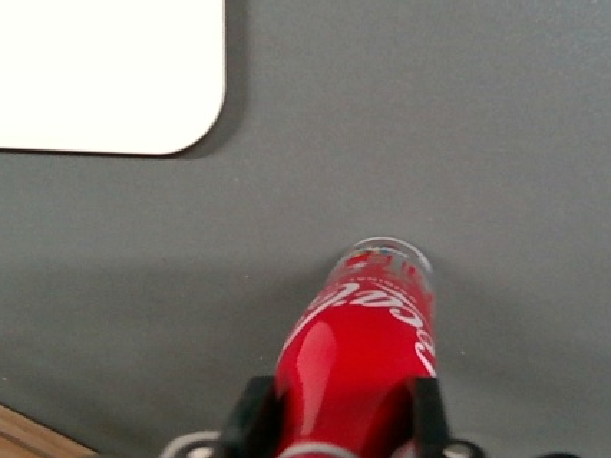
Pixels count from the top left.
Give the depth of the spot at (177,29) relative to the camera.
I'd say 27.4 cm.
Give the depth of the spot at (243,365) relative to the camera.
I'd say 30.2 cm.
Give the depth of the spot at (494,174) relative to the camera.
I'd say 26.2 cm.
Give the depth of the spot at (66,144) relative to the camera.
I'd say 29.5 cm.
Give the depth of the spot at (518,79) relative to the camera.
I'd say 25.2 cm.
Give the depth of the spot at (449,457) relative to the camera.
I'd say 10.4 cm.
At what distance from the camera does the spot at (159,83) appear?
Close to 28.1 cm.
